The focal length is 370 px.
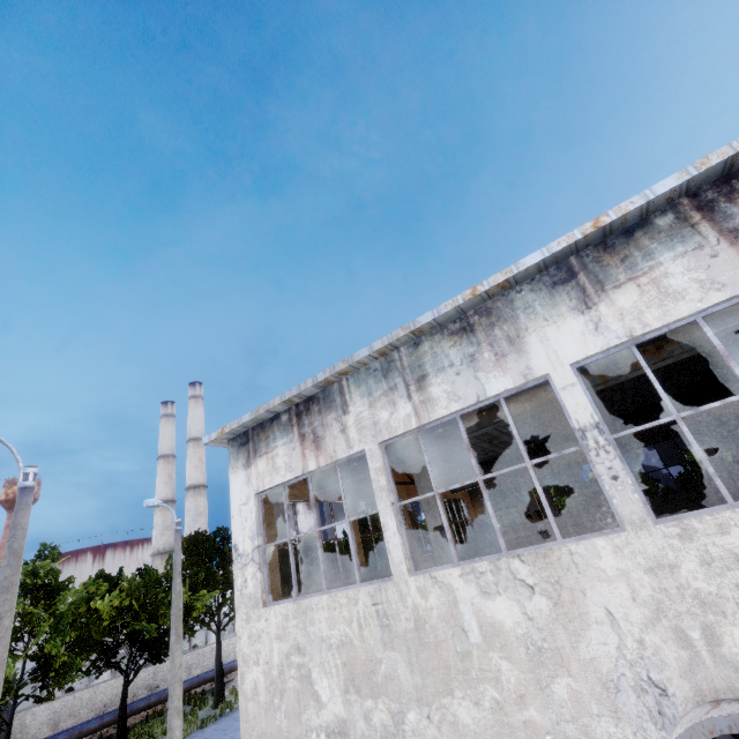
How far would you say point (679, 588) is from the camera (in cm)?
489

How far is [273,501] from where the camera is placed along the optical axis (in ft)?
37.0

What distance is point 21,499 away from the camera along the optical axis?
7.26 metres

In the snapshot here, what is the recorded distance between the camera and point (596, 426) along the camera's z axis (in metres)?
5.91

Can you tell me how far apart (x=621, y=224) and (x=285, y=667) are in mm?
10929

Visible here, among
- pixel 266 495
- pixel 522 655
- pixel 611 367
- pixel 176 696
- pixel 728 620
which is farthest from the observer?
pixel 176 696

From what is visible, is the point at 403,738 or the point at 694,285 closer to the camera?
the point at 694,285

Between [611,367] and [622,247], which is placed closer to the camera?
[622,247]

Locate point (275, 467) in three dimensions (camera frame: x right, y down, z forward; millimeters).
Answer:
(-2477, 2568, 9727)

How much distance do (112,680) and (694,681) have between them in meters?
32.2

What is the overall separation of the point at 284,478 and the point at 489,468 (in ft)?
60.2

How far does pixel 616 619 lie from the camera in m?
5.16

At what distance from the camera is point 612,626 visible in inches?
203

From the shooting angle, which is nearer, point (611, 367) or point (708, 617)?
point (708, 617)

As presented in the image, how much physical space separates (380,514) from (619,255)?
21.5 ft

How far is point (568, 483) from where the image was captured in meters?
28.4

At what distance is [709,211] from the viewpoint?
19.1 ft

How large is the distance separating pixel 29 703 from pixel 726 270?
48.0 metres

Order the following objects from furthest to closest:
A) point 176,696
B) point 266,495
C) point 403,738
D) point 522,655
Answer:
point 176,696 → point 266,495 → point 403,738 → point 522,655

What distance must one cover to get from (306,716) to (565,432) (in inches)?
776

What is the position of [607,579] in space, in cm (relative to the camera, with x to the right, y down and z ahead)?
(344, 302, 533)

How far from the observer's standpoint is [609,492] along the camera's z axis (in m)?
5.59

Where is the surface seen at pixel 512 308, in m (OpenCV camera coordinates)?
(2.79, -1.18, 7.22)
